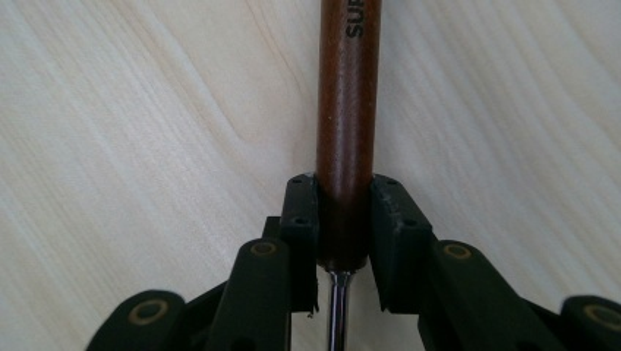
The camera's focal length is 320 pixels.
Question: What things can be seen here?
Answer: Gripper fingers, a brown-handled tool, a wood-grain surface

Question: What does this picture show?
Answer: A black robotic gripper holds a tool with a brown handle and a shiny metal shaft above a pale wood-grain surface.

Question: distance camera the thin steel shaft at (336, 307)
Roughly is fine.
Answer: 9 centimetres.

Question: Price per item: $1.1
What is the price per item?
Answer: The price per item is $1.1.

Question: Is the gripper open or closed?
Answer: Closed around a handle

